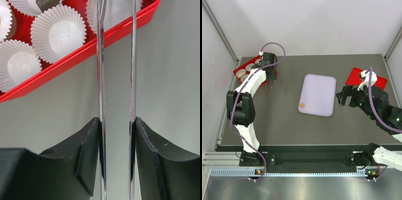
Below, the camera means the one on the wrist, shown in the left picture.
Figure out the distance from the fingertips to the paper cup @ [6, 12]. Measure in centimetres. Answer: Distance is 21.1 cm.
